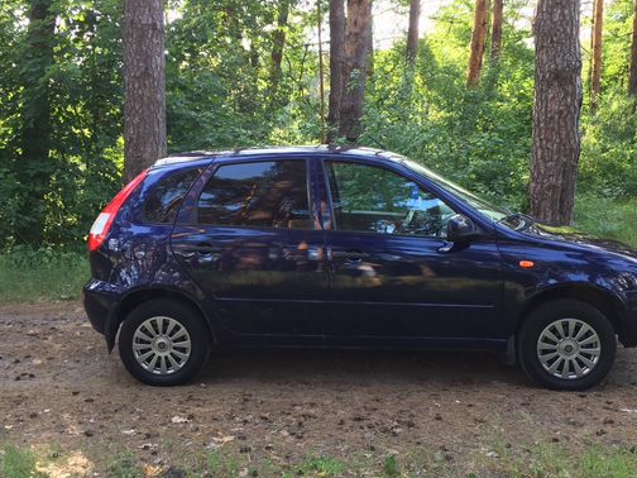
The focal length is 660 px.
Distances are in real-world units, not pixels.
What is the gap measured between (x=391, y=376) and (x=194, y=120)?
7956mm

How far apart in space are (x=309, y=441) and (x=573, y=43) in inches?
231

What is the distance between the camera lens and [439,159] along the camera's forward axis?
1210cm

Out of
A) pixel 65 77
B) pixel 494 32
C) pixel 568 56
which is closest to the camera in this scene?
pixel 568 56

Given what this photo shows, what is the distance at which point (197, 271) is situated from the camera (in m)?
5.20

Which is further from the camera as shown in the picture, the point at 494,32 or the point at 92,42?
the point at 494,32

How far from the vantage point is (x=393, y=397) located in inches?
197

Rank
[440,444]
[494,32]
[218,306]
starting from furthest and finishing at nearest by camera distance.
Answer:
[494,32] > [218,306] > [440,444]

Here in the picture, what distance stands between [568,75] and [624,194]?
16190 millimetres

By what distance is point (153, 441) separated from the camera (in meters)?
4.27

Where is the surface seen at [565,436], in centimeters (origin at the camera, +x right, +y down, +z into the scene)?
(156, 125, 423)

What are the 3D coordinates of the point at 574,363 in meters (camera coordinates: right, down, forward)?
(1.94, 0.94, 5.06)

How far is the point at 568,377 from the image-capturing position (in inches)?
199

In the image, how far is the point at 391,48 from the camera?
3418 centimetres

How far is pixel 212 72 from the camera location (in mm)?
13160

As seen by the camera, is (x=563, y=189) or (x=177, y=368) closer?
(x=177, y=368)

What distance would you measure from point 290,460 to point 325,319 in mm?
1379

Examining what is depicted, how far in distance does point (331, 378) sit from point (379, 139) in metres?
6.46

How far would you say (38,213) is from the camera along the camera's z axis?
38.4 ft

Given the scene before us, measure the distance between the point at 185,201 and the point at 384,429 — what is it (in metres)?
2.37

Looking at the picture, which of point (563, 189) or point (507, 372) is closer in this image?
point (507, 372)

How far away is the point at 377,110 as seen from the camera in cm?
1183

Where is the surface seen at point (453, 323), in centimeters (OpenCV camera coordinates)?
(103, 64, 508)
